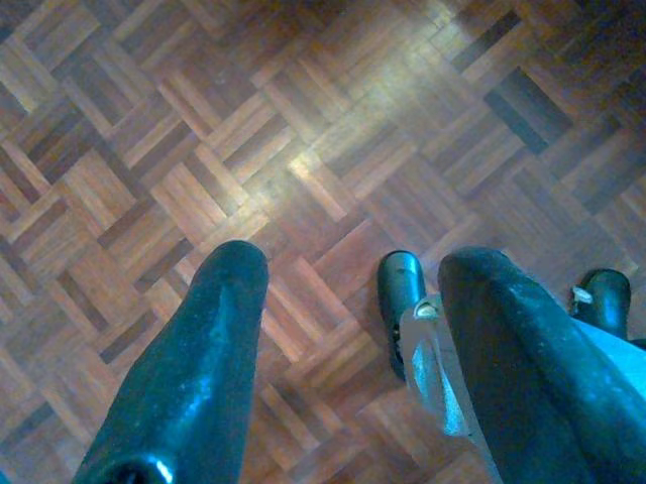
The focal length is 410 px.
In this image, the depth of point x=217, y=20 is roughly 0.675 m.
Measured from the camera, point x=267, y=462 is 0.662 m away.
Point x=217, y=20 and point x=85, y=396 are 0.675 m apart.
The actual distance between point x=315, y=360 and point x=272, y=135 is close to 0.371 m.
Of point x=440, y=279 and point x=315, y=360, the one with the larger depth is point x=315, y=360.
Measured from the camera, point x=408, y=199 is 0.644 m away.
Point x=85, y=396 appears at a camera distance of 0.688 m.
